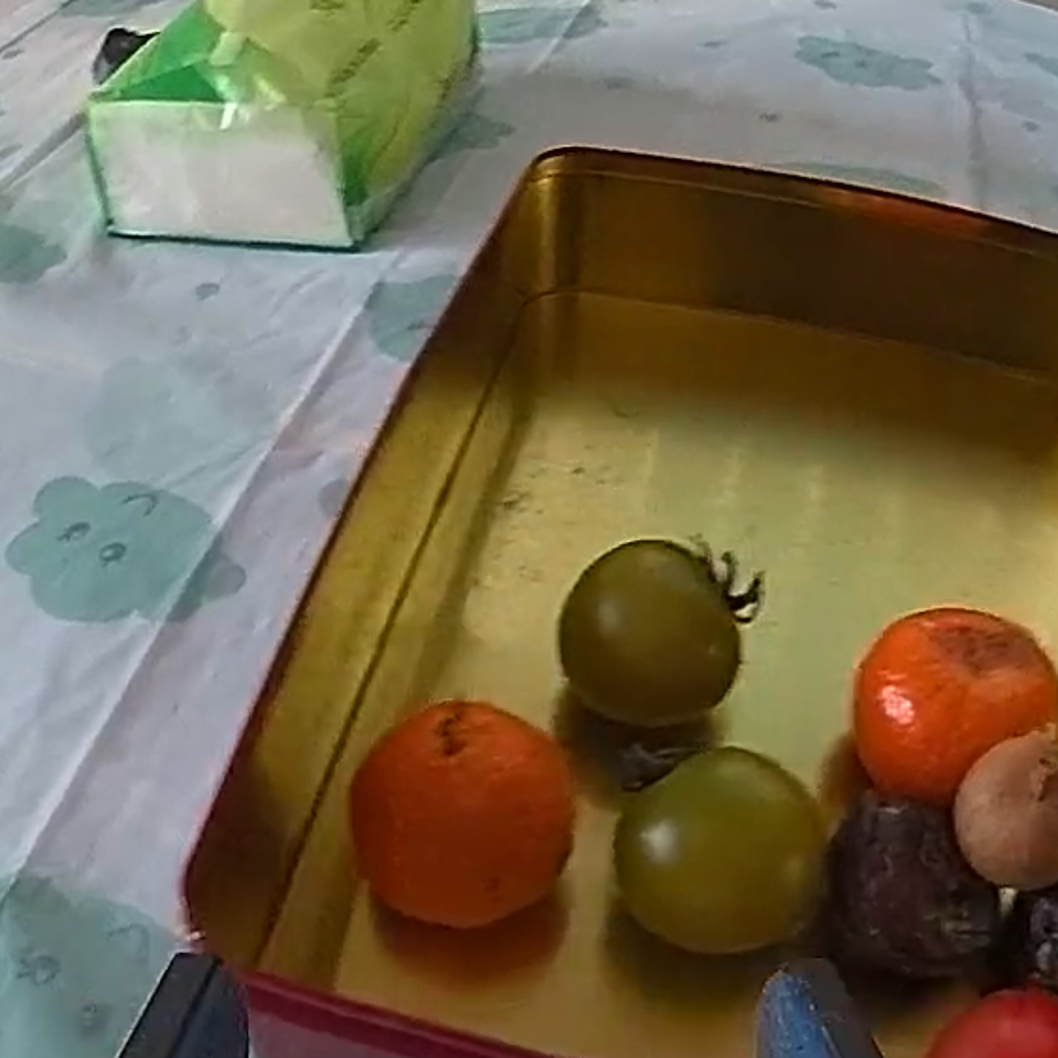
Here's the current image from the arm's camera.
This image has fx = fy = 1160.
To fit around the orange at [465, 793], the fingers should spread 1.5 inches.
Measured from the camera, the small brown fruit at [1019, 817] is 6.9 inches away.
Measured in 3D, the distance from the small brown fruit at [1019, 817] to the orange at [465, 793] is 3.6 inches.
